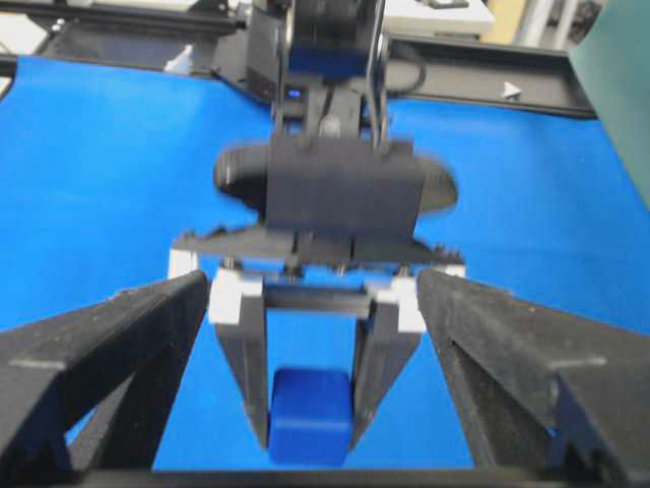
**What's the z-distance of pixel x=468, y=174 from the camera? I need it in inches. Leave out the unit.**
26.4

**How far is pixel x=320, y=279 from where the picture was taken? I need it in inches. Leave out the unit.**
21.1

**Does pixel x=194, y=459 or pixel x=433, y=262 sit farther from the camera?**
pixel x=194, y=459

